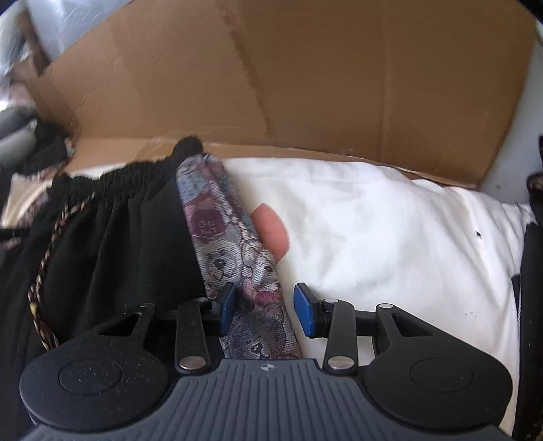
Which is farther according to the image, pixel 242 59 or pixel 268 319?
pixel 242 59

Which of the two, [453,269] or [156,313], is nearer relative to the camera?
[156,313]

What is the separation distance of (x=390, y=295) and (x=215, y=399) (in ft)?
0.409

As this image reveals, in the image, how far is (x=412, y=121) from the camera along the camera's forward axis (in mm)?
166

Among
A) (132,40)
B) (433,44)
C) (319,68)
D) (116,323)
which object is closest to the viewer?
(116,323)

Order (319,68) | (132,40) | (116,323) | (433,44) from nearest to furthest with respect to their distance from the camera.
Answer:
1. (116,323)
2. (433,44)
3. (319,68)
4. (132,40)

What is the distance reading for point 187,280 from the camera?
147 millimetres

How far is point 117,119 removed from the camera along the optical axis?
1.188ft

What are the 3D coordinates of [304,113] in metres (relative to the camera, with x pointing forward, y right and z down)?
(0.213, 0.032, -0.105)

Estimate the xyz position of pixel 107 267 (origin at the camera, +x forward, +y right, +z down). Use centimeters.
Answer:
(17.7, -13.4, 3.2)

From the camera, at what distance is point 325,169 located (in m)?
0.201

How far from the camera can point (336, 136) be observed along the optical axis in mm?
219

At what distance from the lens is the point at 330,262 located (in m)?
0.160

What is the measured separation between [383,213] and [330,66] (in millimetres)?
116

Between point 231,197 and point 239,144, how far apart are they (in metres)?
0.134

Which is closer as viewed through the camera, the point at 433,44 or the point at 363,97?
the point at 433,44

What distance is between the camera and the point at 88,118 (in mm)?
405

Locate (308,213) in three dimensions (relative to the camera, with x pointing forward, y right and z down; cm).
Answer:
(18.3, 2.9, -1.1)

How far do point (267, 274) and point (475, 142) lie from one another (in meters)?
0.194

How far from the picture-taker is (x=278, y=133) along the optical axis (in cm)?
25.0

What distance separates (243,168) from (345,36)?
0.479 ft

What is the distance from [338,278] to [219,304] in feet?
0.280

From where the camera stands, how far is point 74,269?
17.9 cm
